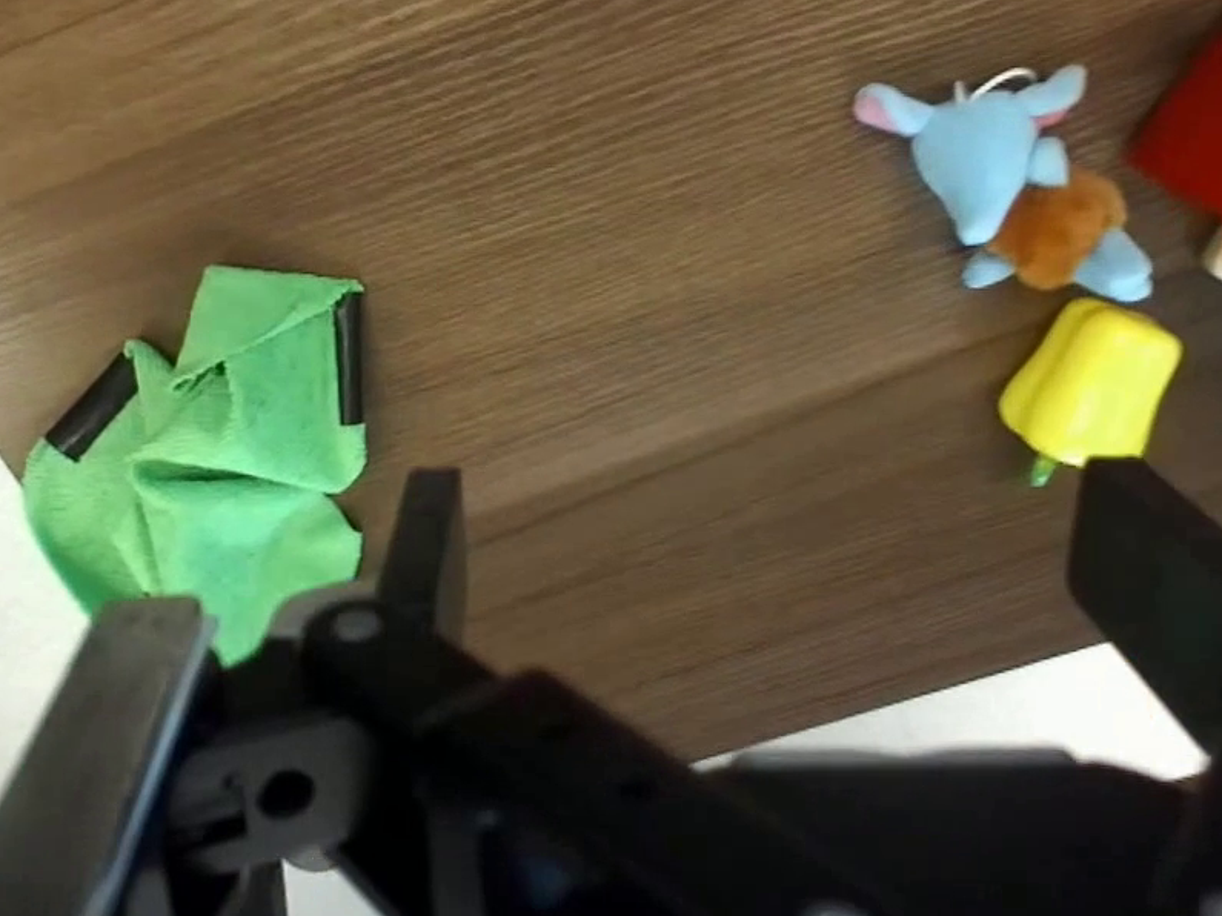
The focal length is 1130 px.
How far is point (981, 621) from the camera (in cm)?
48.0
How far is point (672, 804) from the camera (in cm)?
8.6
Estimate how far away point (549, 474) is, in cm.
44.5
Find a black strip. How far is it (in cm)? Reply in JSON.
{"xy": [74, 431], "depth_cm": 43.1}
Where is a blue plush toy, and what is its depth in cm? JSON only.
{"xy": [984, 154], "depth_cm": 35.5}
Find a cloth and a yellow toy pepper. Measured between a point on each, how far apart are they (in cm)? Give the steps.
Cloth: pixel (185, 512), depth ~ 41.3 cm
Yellow toy pepper: pixel (1085, 389), depth ~ 39.2 cm
Offset across the image ~ 32.4 cm
Depth offset = 41.3 - 39.2 = 2.1 cm
Total distance = sqrt(offset across the image**2 + depth offset**2) = sqrt(32.4**2 + 2.1**2) = 32.5 cm
